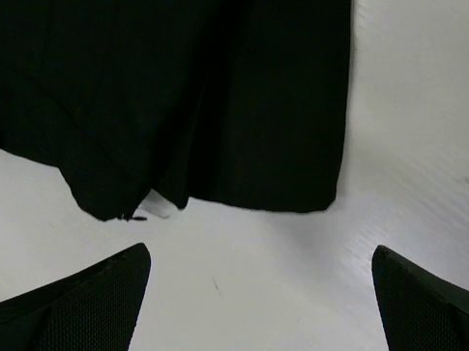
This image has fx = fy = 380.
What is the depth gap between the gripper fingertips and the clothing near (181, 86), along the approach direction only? around 0.092 m
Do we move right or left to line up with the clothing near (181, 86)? left
